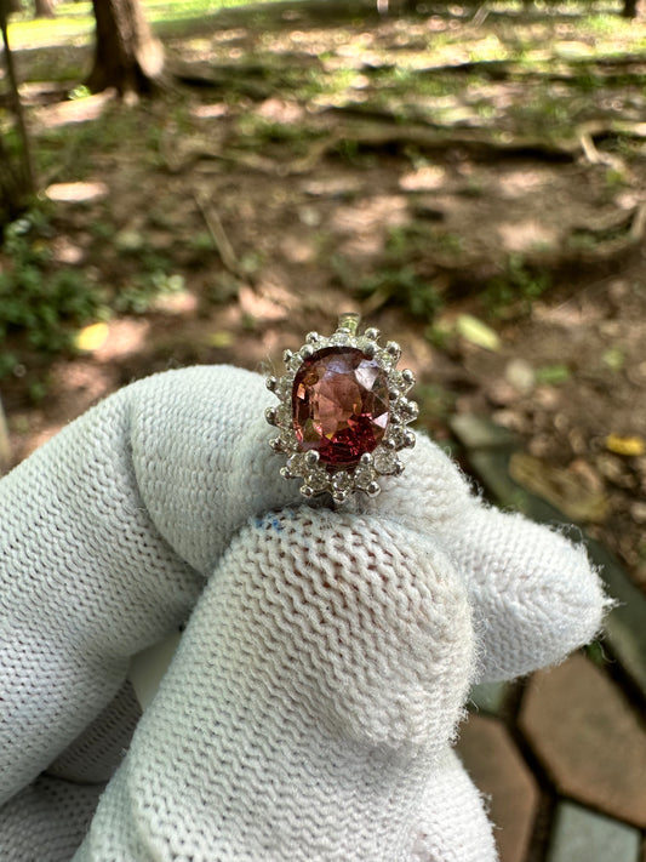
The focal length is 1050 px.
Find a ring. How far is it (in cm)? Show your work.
Pixel: (343, 412)
Endpoints: (333, 500), (353, 315)
Size in the image = √((353 - 333)² + (500 - 315)²) = 186 px
Real size ≈ 1.4 cm
Distance = focal length · real size / size in the image = 1050 · 1.4 / 186 = 7.9 cm
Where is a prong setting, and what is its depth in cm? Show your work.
Pixel: (367, 461)
Endpoints: (333, 500), (355, 315)
Size in the image = √((355 - 333)² + (500 - 315)²) = 186 px
Real size ≈ 1.4 cm
Distance = focal length · real size / size in the image = 1050 · 1.4 / 186 = 7.9 cm
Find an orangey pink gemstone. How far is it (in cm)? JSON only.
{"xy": [339, 405], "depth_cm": 7.7}
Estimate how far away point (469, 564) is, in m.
0.09
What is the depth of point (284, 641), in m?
0.08
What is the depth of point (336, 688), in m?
0.08
